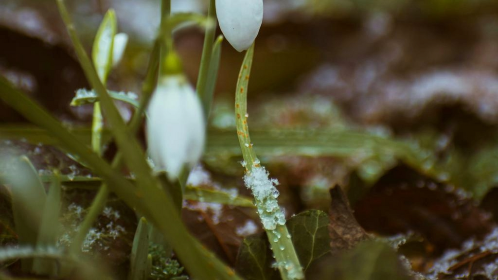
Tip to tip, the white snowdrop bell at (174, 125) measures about 2.0 centimeters.
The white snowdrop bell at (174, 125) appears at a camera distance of 16.0 centimeters.
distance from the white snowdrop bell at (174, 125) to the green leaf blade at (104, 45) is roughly 8.0 centimeters
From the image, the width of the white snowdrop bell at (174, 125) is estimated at 1.1 centimeters.
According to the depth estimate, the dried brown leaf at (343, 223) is 20.5 centimeters from the camera.
